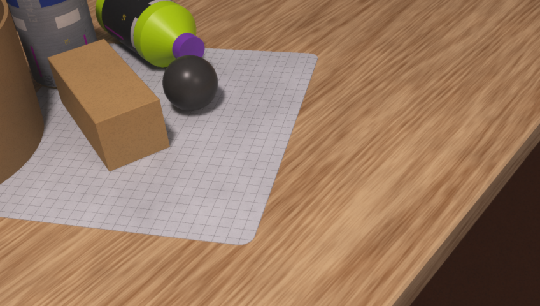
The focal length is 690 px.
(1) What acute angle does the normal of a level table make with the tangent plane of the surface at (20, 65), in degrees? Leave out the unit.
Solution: 1
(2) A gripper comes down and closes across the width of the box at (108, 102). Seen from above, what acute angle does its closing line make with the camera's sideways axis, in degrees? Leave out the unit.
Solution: 27
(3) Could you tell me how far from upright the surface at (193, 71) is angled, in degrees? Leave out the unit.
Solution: 53
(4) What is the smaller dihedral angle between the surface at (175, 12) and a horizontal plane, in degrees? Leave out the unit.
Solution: 39
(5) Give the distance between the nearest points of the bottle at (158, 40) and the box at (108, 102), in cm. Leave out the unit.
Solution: 3.0
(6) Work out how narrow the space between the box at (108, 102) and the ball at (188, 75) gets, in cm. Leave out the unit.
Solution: 2.1
